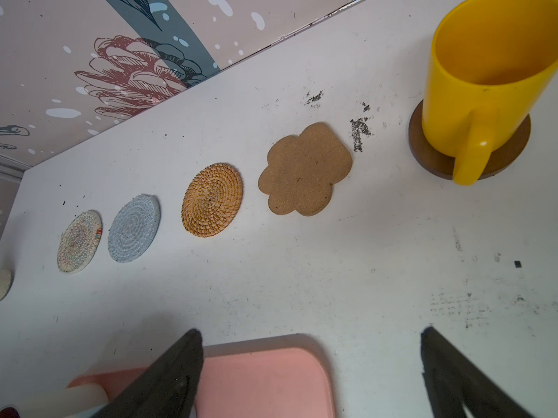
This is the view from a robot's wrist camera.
**If the cup were slid sideways to the nearer side edge of the photo, which edge would it reach, left or right?**
Right.

**If this picture were projected onto a screen, which side would the dark brown coaster at pixel (439, 164) be on for the audience in front: left or right?**
Right.

**To extend this photo's scene beyond the cup, continuing away from the gripper, should I add canvas on the right or left edge?**
Right.

